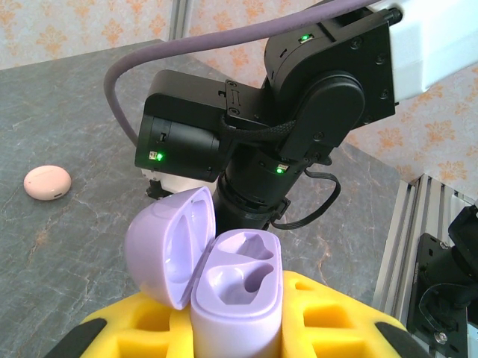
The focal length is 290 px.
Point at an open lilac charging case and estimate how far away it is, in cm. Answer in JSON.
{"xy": [237, 287], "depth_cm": 7.4}
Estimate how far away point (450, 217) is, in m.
0.56
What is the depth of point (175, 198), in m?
0.08
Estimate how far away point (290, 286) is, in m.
0.08
